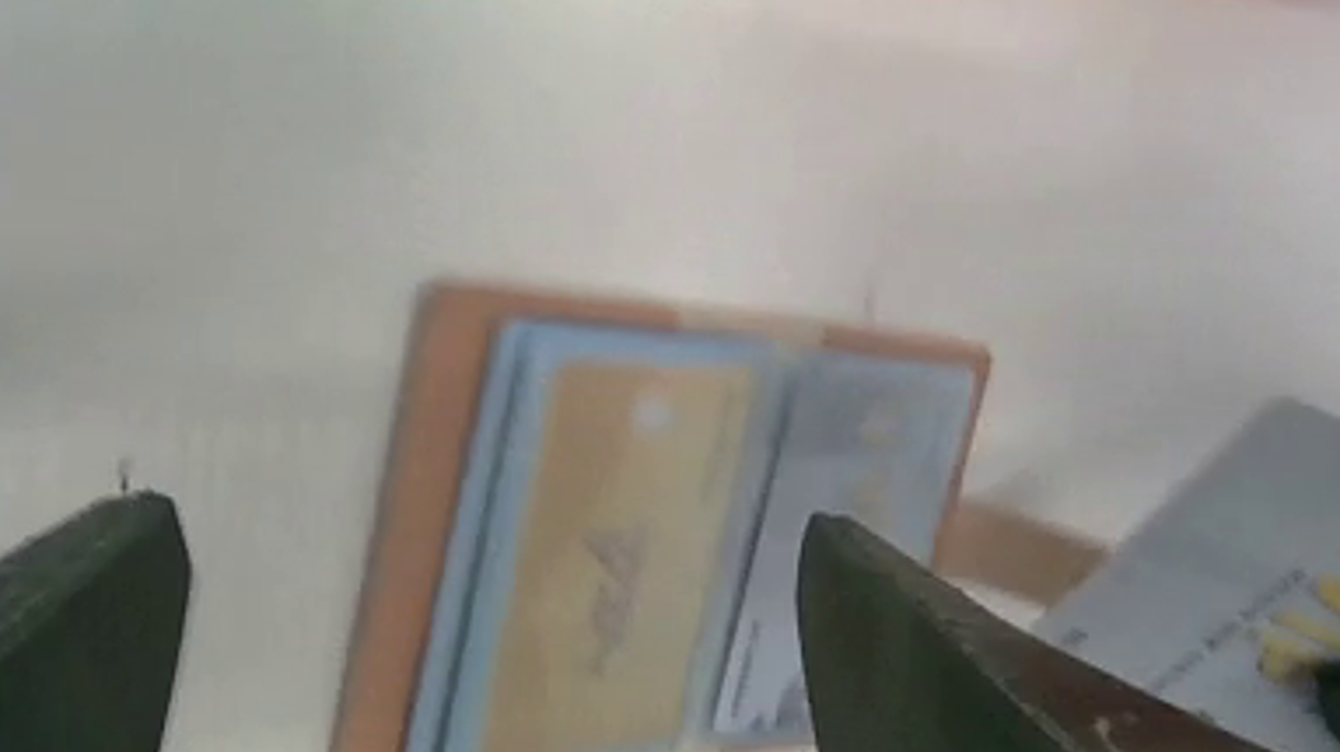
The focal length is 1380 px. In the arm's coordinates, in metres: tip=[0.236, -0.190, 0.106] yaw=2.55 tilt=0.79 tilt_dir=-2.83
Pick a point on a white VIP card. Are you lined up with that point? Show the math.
White VIP card: pixel (1320, 540)
Spot straight below the gripper: (199, 331)
Offset right in the picture ≈ 0.129 m
Offset up in the picture ≈ -0.022 m
Picture right, in the arm's axes = (cos(yaw), sin(yaw)) = (cos(2.55), sin(2.55)) = (-0.830, 0.558)
Picture up, in the arm's axes = (-sin(yaw), cos(yaw)) = (-0.558, -0.830)
Move = offset right × picture right + offset up × picture up = 0.129 × (-0.830, 0.558) + (-0.022) × (-0.558, -0.830) = (-0.095, 0.090) m
Target = tip + move = (0.236, -0.190) + (-0.095, 0.090) = (0.141, -0.100) m
Distance to move = √((-0.095)² + 0.090²) = 0.131 m
Lined up (within 0.02 m)? 0.131 ≥ 0.02, so no
